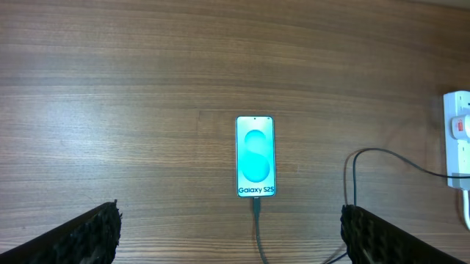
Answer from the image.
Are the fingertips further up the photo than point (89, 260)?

Yes.

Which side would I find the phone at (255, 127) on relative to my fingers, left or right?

Right.

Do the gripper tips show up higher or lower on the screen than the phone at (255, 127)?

Lower.

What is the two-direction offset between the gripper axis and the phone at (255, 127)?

3.6 centimeters to the right and 11.1 centimeters down.

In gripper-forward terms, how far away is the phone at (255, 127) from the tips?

About 32.6 centimeters.

